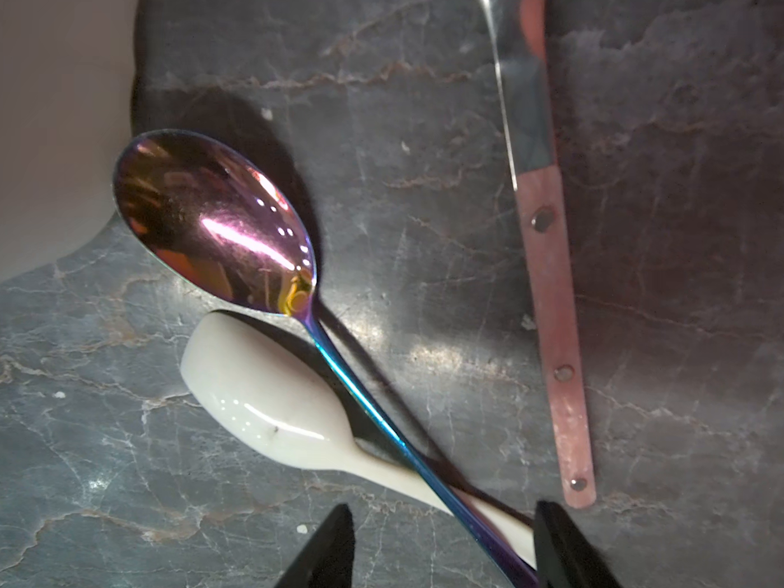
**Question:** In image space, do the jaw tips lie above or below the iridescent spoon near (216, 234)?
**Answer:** Below.

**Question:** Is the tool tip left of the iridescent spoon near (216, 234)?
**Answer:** No.

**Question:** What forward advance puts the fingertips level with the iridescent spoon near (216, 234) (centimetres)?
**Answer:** 4.4 cm.

